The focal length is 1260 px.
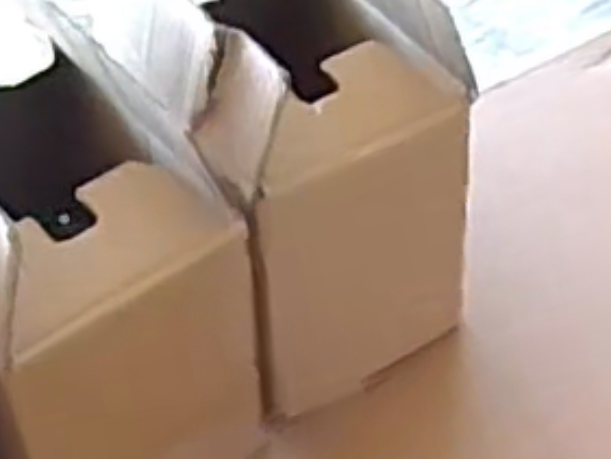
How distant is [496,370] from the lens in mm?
722

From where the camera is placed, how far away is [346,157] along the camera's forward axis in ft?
2.00

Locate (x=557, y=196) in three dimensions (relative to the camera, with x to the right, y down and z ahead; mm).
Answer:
(163, -21, 817)

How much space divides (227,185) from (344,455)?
0.17 m

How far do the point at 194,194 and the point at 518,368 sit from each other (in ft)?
0.78

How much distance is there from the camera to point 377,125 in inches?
24.62

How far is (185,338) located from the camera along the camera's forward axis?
0.59 metres

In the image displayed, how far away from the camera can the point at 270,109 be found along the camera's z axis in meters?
0.57

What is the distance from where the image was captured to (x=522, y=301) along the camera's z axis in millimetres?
755

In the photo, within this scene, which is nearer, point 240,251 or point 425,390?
point 240,251

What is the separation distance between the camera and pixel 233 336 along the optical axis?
1.996ft

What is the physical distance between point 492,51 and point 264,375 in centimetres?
185.4

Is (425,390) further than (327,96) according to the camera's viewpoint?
Yes

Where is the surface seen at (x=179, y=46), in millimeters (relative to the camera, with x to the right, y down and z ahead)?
(-63, -91, 626)

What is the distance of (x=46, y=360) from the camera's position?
0.53 metres

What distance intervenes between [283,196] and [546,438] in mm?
215

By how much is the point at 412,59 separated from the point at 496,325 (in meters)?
0.18

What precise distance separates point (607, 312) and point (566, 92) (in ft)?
0.72

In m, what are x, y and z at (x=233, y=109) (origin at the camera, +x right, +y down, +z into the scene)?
(-0.034, -0.057, 0.595)

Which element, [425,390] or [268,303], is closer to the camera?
[268,303]

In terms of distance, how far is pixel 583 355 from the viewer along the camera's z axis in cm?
72.4
